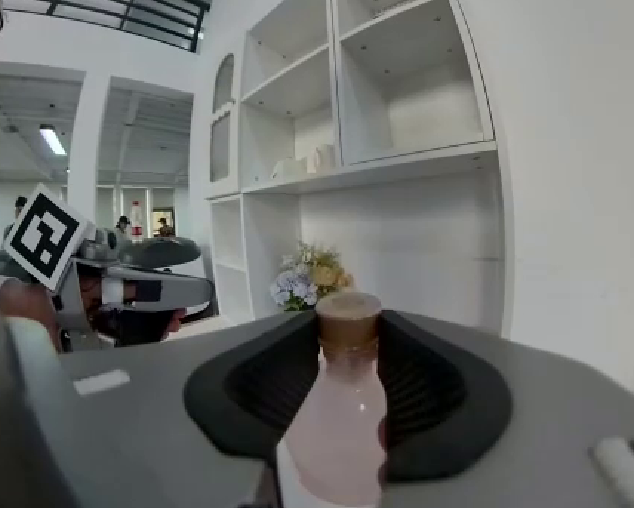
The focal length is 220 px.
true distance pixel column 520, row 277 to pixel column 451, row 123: 43.1 centimetres.
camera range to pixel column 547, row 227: 34.7 centimetres.
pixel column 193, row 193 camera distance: 170.5 centimetres.
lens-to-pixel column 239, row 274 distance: 93.4 centimetres.
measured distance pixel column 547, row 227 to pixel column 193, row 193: 209.1 centimetres.
